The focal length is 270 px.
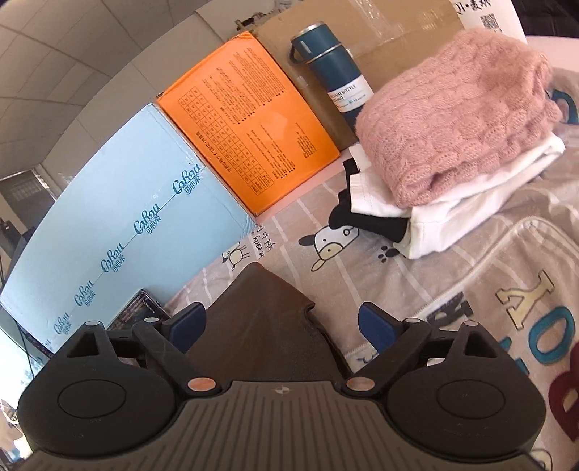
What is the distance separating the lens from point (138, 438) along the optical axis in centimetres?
3.6

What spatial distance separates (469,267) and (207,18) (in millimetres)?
4334

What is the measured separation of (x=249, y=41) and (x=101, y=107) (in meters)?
4.03

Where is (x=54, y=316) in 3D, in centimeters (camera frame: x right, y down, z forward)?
(-39.7, 13.2, 33.7)

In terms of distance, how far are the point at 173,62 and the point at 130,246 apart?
393.6 centimetres

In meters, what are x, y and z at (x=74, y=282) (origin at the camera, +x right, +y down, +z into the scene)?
(-0.337, 0.068, 0.345)

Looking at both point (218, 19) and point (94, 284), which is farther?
point (218, 19)

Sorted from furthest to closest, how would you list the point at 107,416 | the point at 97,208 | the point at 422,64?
1. the point at 97,208
2. the point at 422,64
3. the point at 107,416

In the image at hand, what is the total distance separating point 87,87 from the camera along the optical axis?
8.071ft

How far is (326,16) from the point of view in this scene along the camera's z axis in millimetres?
340

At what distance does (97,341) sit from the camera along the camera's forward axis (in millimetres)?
68

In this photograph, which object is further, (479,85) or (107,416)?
(479,85)

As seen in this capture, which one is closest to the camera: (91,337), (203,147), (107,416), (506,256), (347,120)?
(107,416)

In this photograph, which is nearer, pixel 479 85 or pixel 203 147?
pixel 479 85

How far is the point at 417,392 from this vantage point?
1.96 inches

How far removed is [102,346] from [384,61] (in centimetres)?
53.4

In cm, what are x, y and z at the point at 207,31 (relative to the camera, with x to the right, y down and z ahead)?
(-106.3, -304.0, 295.2)

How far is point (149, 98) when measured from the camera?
3.17m

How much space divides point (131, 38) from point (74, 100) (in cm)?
111.6

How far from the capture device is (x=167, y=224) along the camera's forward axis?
0.39 m

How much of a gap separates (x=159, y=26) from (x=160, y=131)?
3741mm

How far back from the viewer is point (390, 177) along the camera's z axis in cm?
20.0

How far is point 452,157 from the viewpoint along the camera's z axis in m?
0.16
